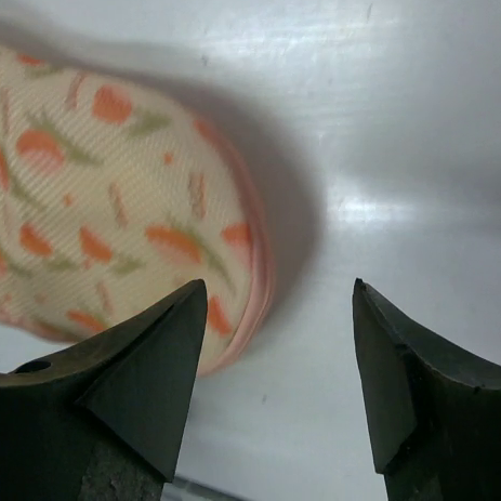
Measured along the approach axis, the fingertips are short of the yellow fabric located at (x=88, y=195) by 7 centimetres.
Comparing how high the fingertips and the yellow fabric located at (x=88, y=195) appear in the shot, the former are lower.
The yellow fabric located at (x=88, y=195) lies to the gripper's left.
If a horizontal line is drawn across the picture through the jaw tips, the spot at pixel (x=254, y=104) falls above it.
